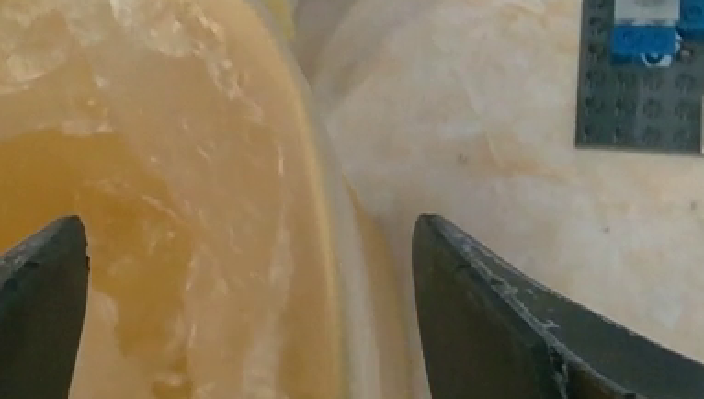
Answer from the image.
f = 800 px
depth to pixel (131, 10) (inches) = 8.6
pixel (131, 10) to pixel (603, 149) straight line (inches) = 12.7
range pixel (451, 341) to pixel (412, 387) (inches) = 13.7
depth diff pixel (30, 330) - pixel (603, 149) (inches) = -14.1
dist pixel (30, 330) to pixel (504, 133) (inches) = 15.7
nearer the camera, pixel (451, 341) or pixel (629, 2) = pixel (451, 341)
